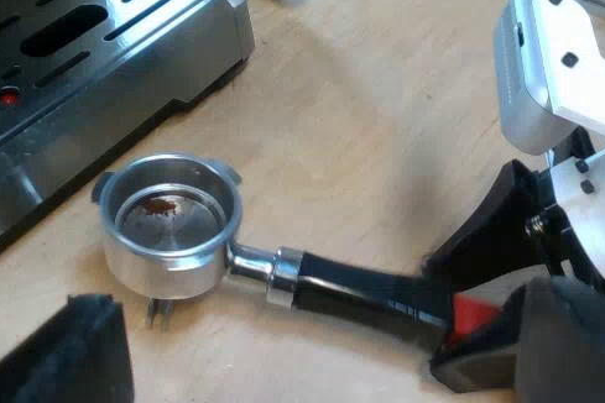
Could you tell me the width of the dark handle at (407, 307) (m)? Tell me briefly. Something like 0.025 m.
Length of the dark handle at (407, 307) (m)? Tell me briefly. Looks like 0.072 m.
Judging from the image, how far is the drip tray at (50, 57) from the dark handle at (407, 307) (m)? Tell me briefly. About 0.216 m, straight-line.
